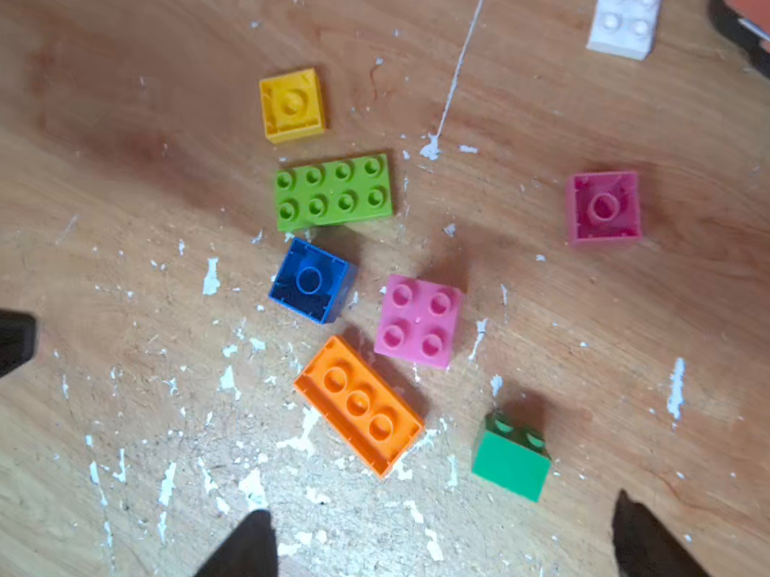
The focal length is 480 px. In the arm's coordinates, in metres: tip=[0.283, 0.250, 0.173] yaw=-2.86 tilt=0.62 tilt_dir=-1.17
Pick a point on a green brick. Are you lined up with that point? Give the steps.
Green brick: pixel (333, 192)
Going straight down, the gripper lands at: (476, 409)
Gap right in the picture ≈ -0.076 m
Gap up in the picture ≈ 0.106 m
Picture right, in the arm's axes = (cos(yaw), sin(yaw)) = (cos(-2.86), sin(-2.86)) = (-0.961, -0.278)
Picture up, in the arm's axes = (-sin(yaw), cos(yaw)) = (0.278, -0.961)
Move = gap right × picture right + gap up × picture up = -0.076 × (-0.961, -0.278) + 0.106 × (0.278, -0.961) = (0.103, -0.081) m
Goal = tip + move = (0.283, 0.250) + (0.103, -0.081) = (0.386, 0.169) m
Distance to move = √(0.103² + (-0.081)²) = 0.131 m
Lined up (within 0.02 m)? 0.131 ≥ 0.02, so no
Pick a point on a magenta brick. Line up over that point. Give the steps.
Magenta brick: pixel (420, 315)
Going straight down, the gripper lands at: (476, 409)
Gap right in the picture ≈ -0.022 m
Gap up in the picture ≈ 0.043 m
Picture right, in the arm's axes = (cos(yaw), sin(yaw)) = (cos(-2.86), sin(-2.86)) = (-0.961, -0.278)
Picture up, in the arm's axes = (-sin(yaw), cos(yaw)) = (0.278, -0.961)
Move = gap right × picture right + gap up × picture up = -0.022 × (-0.961, -0.278) + 0.043 × (0.278, -0.961) = (0.033, -0.035) m
Goal = tip + move = (0.283, 0.250) + (0.033, -0.035) = (0.316, 0.215) m
Distance to move = √(0.033² + (-0.035)²) = 0.048 m
Already lined up (within 0.02 m)? 0.048 ≥ 0.02, so no
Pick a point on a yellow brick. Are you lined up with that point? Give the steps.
Yellow brick: pixel (290, 94)
Going straight down, the gripper lands at: (476, 409)
Gap right in the picture ≈ -0.103 m
Gap up in the picture ≈ 0.159 m
Picture right, in the arm's axes = (cos(yaw), sin(yaw)) = (cos(-2.86), sin(-2.86)) = (-0.961, -0.278)
Picture up, in the arm's axes = (-sin(yaw), cos(yaw)) = (0.278, -0.961)
Move = gap right × picture right + gap up × picture up = -0.103 × (-0.961, -0.278) + 0.159 × (0.278, -0.961) = (0.143, -0.124) m
Goal = tip + move = (0.283, 0.250) + (0.143, -0.124) = (0.426, 0.126) m
Distance to move = √(0.143² + (-0.124)²) = 0.189 m
Lined up (within 0.02 m)? 0.189 ≥ 0.02, so no
